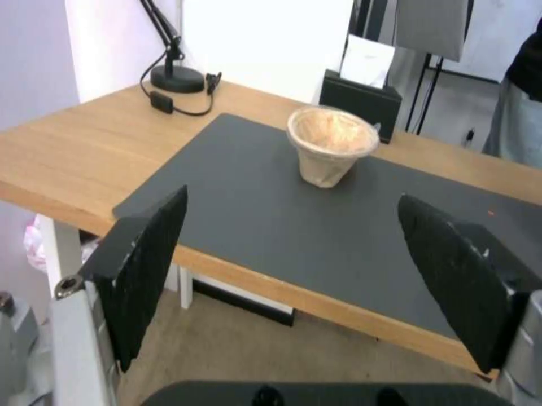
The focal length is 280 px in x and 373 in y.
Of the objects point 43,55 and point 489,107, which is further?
point 489,107

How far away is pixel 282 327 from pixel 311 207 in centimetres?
97.2

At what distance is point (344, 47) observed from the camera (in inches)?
31.84

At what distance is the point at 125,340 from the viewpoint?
0.275ft

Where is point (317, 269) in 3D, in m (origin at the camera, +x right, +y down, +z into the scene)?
(0.058, 0.057, 0.325)

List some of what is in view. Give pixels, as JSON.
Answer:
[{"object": "bowl", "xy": [330, 144]}]

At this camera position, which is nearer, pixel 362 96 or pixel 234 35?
pixel 362 96

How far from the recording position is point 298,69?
857 mm

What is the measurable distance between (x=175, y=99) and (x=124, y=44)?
40.6 cm

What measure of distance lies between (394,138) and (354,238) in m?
0.470

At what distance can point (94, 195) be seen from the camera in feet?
1.189

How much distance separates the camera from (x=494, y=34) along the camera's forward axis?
90.14 inches

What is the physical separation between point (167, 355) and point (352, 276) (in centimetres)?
101.5

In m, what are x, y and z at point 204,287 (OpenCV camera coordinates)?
(-0.316, 0.301, 1.341)

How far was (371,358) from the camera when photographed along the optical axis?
1.248m

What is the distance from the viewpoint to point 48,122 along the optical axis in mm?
477

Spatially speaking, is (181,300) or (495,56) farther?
(495,56)

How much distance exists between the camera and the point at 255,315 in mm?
1311
